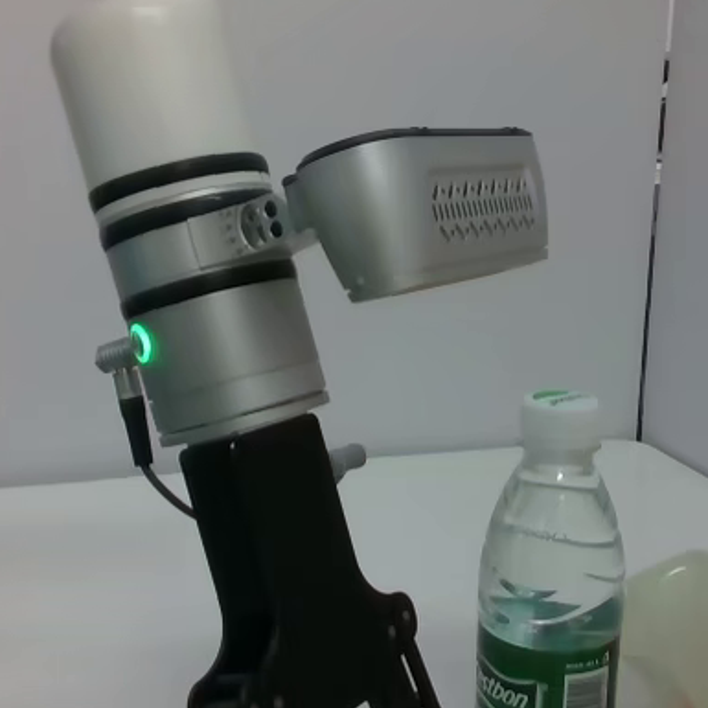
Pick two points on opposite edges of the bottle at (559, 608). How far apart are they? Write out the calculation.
Physical span ≈ 5.7 cm
Edges: (480, 604), (621, 612)
Apparent span = √((621 - 480)² + (612 - 604)²) = 141 px
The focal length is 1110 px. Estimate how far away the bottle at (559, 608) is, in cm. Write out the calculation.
Depth = focal length × physical span / apparent span = 1110 × 5.7 / 141 = 44.9 cm
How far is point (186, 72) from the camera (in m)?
0.347
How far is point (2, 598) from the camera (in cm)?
67.1
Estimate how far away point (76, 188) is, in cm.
83.1
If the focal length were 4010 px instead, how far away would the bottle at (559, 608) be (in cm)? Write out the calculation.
Depth = focal length × physical span / apparent span = 4010 × 5.7 / 141 = 162.1 cm
